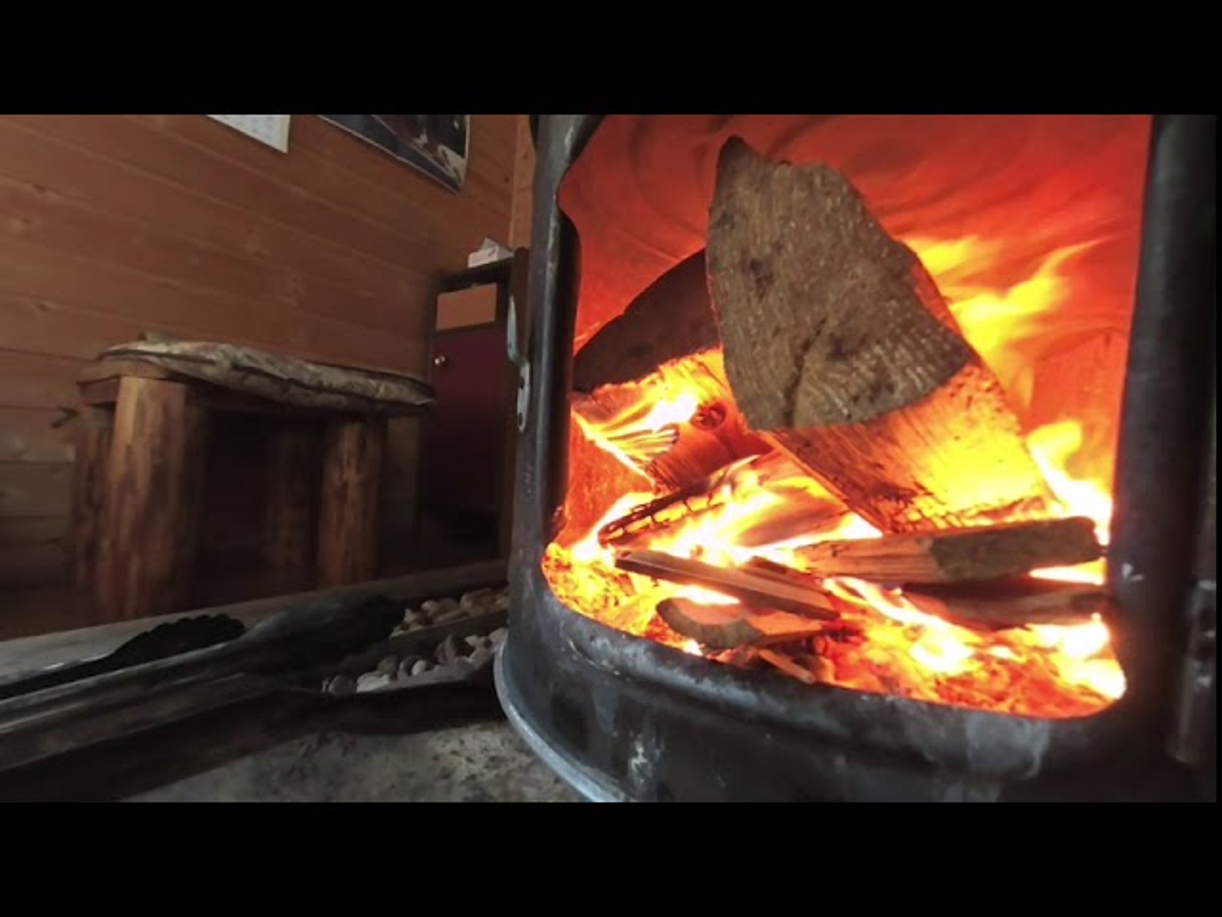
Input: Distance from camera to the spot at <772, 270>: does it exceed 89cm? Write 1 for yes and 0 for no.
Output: 0
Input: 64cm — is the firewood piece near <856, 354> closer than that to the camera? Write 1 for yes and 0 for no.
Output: 1
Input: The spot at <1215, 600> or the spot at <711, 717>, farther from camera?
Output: That would be the spot at <711, 717>.
